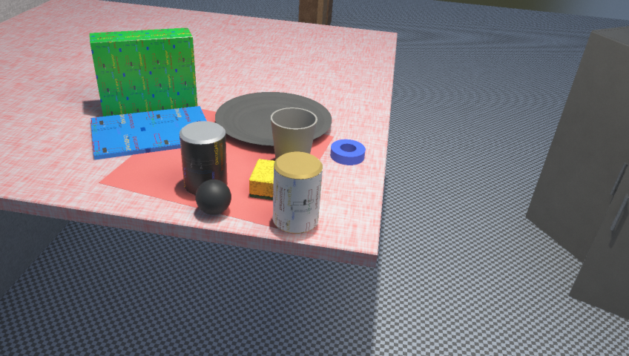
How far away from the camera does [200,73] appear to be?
4.338 feet

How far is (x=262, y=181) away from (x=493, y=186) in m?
1.817

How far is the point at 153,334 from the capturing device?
1631 millimetres

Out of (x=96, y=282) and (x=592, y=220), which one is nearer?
(x=96, y=282)

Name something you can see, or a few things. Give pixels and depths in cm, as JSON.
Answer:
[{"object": "ball", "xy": [213, 196], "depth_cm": 81.6}, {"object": "book", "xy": [141, 131], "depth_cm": 104.2}, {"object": "can", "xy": [297, 192], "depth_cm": 77.6}]

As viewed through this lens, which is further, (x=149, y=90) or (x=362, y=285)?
(x=362, y=285)

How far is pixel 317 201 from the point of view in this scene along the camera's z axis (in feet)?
2.655

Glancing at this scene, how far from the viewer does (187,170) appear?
864 millimetres

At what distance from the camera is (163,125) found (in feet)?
3.502

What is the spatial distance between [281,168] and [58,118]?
23.00 inches

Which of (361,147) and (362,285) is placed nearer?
(361,147)

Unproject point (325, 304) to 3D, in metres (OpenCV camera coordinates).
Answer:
(0.036, 0.427, 1.775)

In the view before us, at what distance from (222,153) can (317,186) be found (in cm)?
18.0

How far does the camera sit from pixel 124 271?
1846 mm

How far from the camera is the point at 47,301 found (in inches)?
67.47

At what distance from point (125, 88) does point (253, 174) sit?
0.387 metres

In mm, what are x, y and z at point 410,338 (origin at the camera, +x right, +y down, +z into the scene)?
(306, 512, 1677)

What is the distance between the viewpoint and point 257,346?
1.615m
